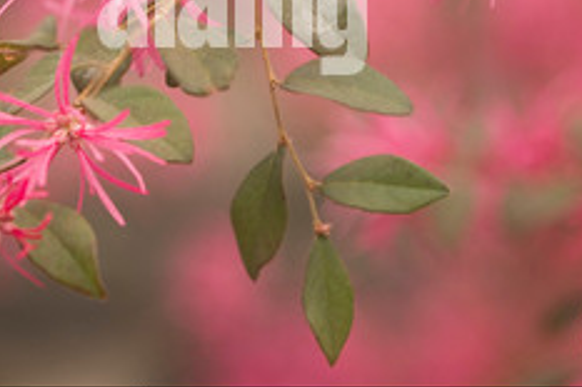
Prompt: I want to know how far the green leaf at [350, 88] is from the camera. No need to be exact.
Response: 0.38 metres

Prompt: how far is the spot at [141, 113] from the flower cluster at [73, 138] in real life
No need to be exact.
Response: 0.02 metres

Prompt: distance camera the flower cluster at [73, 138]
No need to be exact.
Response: 0.36 metres

